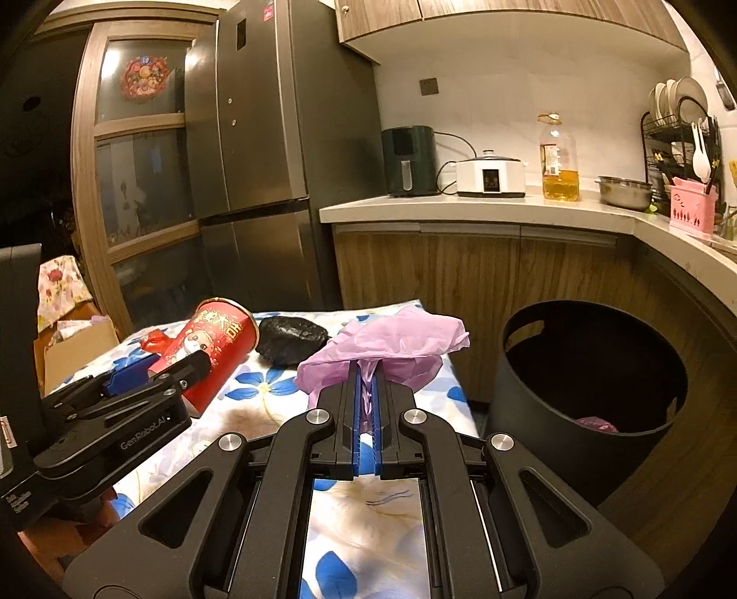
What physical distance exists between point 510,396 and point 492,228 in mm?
599

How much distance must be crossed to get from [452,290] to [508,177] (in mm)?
449

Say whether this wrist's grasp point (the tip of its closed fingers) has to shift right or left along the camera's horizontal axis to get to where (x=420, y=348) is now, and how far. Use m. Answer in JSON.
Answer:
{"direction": "right", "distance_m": 0.023}

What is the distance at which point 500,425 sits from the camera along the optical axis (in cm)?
21.0

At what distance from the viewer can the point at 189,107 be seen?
915mm

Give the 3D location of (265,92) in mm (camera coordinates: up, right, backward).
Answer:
(654, -324, -699)

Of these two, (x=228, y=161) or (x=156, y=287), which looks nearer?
(x=228, y=161)

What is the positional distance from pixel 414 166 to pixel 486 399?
91.7 centimetres

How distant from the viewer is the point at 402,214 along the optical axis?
0.784 m

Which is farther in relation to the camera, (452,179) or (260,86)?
(452,179)

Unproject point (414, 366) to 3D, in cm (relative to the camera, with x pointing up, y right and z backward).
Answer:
(-3.1, 2.1, -11.6)

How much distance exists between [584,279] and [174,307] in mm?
1675

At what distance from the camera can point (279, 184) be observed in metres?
0.818

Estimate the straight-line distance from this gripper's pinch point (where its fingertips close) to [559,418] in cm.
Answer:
13.7

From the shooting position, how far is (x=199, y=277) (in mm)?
1283

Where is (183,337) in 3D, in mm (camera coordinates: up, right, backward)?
(-32, -132, -172)

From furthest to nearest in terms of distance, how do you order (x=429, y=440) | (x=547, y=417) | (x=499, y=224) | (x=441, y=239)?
(x=441, y=239), (x=499, y=224), (x=547, y=417), (x=429, y=440)

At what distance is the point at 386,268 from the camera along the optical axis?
89.8 cm

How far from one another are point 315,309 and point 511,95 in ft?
4.065

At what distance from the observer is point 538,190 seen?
3.240 feet

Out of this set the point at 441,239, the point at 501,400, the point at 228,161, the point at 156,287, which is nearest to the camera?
the point at 501,400

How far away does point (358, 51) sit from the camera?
0.911 m

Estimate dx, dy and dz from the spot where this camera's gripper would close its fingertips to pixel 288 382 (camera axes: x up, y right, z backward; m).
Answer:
(-0.072, -0.094, -0.191)

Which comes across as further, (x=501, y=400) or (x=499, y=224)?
(x=499, y=224)

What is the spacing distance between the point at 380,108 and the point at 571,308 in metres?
1.327

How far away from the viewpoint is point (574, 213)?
0.533 m

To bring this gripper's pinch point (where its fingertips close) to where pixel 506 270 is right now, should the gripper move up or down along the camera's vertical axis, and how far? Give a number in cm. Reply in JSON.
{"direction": "up", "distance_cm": 10.0}
